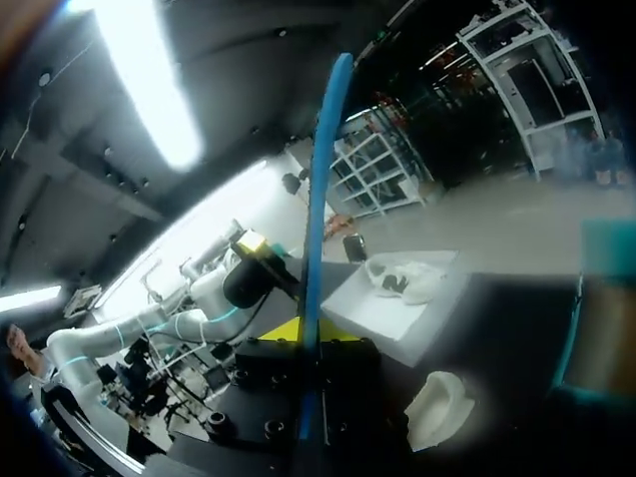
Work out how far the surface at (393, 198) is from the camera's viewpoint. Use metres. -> 4.151
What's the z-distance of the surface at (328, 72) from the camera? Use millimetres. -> 2892
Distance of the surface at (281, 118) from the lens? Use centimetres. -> 439.3
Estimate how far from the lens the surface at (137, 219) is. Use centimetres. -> 354.5
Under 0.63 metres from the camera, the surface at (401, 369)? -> yes
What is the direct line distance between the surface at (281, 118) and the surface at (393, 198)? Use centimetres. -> 314.1
